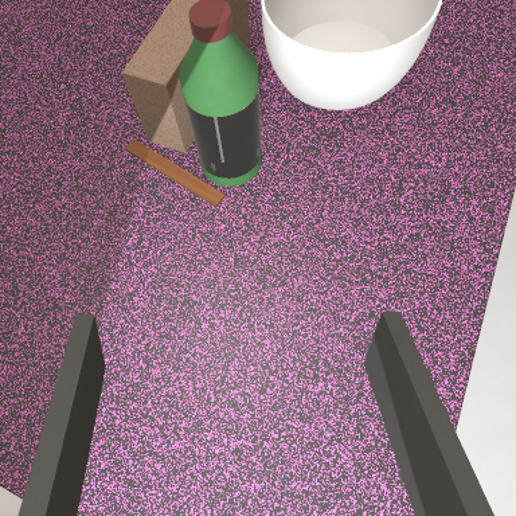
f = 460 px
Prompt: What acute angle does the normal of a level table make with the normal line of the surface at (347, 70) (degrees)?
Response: 88

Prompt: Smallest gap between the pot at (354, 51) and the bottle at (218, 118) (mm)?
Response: 56

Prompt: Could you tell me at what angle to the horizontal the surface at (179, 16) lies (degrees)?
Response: 0

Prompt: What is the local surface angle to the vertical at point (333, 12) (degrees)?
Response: 24

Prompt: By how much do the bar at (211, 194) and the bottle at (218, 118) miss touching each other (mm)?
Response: 7

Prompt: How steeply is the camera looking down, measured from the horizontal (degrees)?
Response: 66

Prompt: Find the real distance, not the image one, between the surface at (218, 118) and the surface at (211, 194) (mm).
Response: 101

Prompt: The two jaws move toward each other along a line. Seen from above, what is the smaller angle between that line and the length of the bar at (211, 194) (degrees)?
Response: 39

